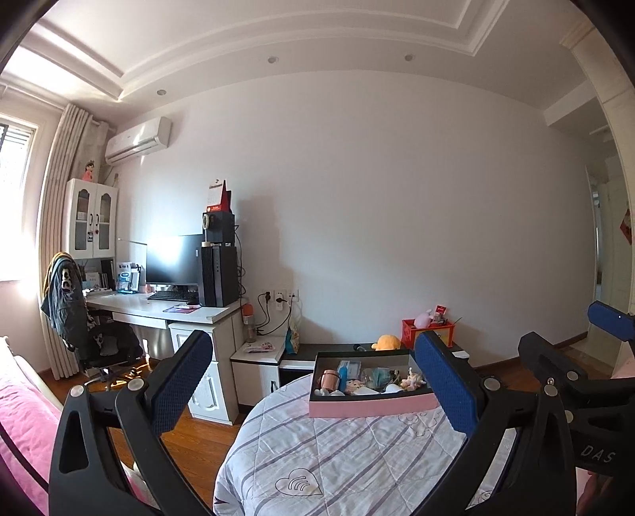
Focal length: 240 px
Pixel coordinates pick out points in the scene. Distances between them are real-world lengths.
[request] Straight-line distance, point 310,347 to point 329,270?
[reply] ~0.55 meters
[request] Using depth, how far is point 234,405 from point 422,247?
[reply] ~1.65 meters
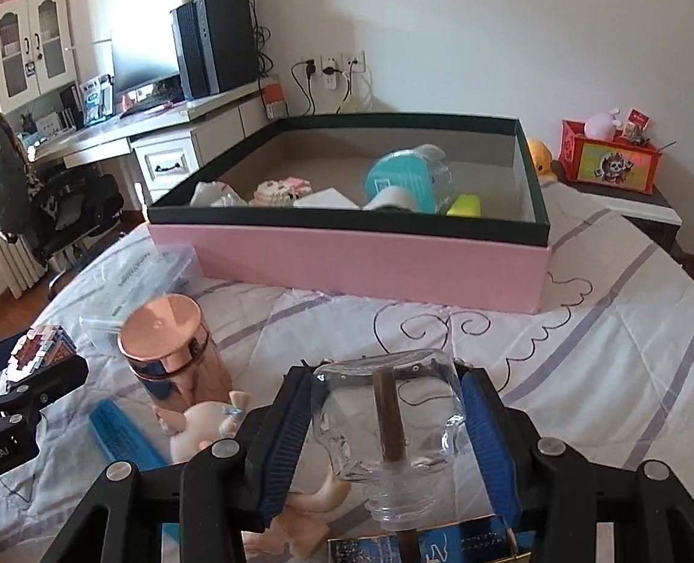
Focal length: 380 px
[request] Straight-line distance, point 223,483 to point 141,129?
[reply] ~1.31 meters
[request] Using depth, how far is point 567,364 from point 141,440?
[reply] ~0.22 meters
